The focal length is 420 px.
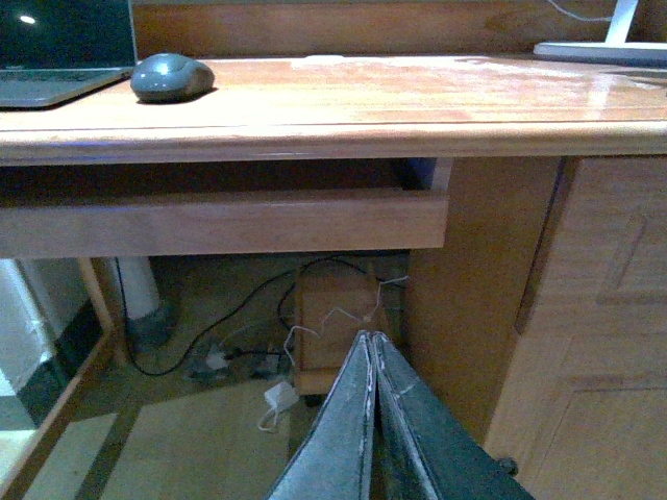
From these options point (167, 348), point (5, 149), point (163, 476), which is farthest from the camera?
point (167, 348)

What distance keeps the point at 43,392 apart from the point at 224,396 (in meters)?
0.39

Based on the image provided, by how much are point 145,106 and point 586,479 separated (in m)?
0.74

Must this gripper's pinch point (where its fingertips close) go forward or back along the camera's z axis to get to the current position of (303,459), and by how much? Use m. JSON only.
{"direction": "back", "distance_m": 0.038}

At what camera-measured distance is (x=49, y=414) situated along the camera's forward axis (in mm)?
894

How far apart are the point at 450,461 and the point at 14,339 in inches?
41.29

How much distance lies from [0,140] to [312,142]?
22.7 centimetres

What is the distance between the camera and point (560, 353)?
1.476 ft

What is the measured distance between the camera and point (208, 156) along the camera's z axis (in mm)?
301

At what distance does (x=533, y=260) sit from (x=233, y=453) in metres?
0.78

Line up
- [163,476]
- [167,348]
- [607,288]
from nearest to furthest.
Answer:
[607,288], [163,476], [167,348]

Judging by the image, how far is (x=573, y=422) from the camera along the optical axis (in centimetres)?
52.1

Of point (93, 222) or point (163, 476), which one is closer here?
point (93, 222)

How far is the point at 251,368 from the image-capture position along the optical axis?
1098mm

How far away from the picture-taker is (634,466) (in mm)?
579

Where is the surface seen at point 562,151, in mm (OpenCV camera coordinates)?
(169, -77, 305)

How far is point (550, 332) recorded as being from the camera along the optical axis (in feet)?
1.42

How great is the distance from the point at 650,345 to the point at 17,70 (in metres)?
0.81

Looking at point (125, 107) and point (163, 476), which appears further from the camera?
point (163, 476)

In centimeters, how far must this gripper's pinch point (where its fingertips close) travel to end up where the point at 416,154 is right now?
23.7

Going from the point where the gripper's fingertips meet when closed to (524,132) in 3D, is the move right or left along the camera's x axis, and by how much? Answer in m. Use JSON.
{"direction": "right", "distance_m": 0.132}

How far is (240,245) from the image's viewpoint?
348mm

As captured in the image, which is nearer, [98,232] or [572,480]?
[98,232]

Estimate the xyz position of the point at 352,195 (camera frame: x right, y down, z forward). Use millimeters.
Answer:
(15, -49, 338)

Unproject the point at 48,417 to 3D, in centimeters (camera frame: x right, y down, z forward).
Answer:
(-61.2, 34.8, 88.1)

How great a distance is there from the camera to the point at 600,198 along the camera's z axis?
1.156 ft

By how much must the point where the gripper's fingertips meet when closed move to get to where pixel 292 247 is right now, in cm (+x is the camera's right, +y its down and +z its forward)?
(-4.3, -2.9, 25.0)
